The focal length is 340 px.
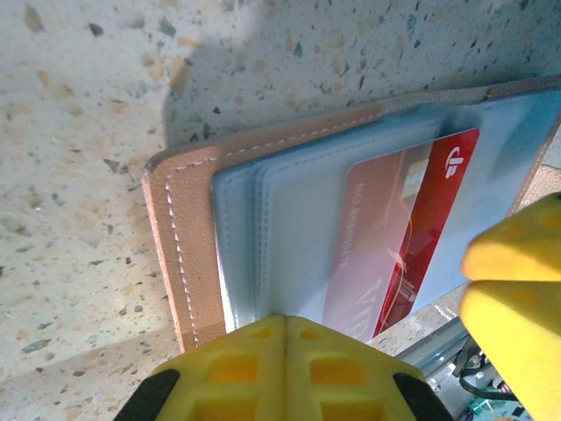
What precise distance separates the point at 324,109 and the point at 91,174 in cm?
5.0

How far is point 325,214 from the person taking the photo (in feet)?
0.26

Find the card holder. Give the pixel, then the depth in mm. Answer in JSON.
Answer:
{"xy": [180, 254], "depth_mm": 68}

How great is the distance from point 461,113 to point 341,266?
53 mm

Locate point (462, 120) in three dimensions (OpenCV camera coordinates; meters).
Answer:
(0.050, -0.025, 0.094)

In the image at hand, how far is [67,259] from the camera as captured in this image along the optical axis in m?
0.06

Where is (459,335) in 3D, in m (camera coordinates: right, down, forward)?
(0.161, 0.113, 0.304)

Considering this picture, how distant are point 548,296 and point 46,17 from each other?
0.12 m

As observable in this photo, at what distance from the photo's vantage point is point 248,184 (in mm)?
66

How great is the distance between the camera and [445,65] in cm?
9.5

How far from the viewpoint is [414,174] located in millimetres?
92

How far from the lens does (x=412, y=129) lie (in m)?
0.08

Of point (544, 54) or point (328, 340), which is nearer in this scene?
point (328, 340)

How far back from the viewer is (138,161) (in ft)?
0.20

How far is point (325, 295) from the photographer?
0.320 ft

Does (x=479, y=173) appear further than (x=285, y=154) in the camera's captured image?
Yes

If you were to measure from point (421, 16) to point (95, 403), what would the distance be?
124 mm

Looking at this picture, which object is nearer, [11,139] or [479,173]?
[11,139]
